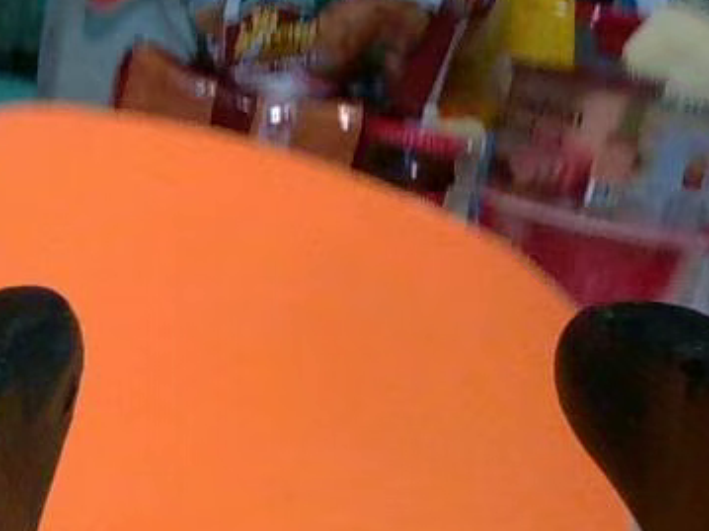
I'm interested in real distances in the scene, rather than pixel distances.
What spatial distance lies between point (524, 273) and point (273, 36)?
26.8 centimetres

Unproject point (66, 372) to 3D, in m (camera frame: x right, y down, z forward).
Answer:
(-0.035, 0.013, 0.092)

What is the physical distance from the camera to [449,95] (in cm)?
58.3

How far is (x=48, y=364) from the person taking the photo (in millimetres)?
85

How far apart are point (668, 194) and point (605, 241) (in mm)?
145

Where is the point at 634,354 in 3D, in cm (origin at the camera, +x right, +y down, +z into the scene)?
(3.0, 1.0, 9.0)

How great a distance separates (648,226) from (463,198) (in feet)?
0.41

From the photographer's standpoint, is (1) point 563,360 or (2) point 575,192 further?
(2) point 575,192

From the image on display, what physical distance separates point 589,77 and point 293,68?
17.7 cm

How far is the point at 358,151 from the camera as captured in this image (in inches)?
20.32

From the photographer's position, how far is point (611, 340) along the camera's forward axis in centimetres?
9.4

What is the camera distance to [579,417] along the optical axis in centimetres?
10.4

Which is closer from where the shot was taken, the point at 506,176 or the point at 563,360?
the point at 563,360

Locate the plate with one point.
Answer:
(279,464)

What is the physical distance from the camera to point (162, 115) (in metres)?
0.50

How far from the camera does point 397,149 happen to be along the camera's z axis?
490mm

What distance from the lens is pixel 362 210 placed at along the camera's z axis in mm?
308

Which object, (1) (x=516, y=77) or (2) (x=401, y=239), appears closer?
(2) (x=401, y=239)
